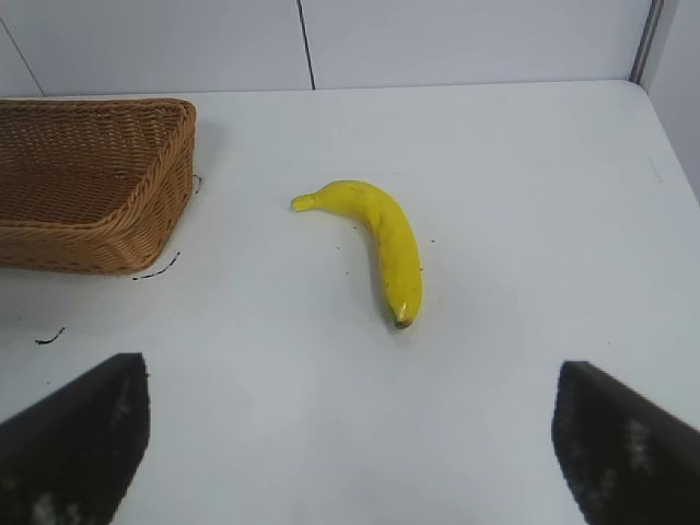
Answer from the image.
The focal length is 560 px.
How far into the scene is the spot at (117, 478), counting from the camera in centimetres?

approx. 10.7 cm

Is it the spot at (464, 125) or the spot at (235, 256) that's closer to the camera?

the spot at (235, 256)

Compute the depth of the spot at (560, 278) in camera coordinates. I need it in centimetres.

approx. 44.8 cm

